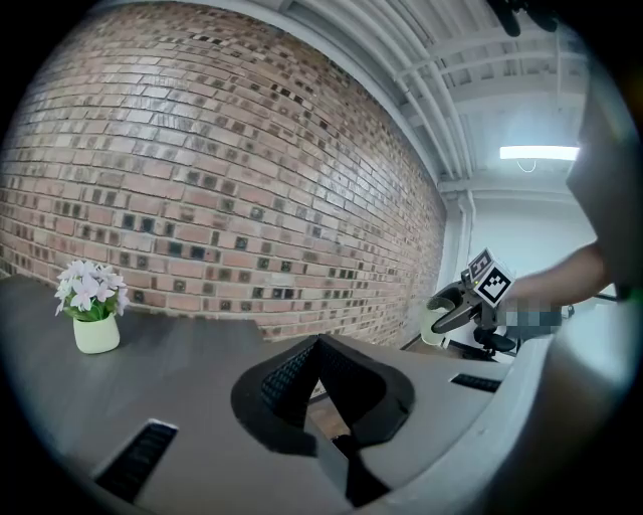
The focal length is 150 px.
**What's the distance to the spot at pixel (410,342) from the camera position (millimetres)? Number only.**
1991

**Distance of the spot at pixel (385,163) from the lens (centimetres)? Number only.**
97.3

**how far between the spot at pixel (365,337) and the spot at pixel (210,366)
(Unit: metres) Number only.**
1.102

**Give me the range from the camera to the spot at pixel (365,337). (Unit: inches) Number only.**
43.2

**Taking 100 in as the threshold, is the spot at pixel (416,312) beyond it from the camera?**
Nope

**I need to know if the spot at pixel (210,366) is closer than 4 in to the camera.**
Nope

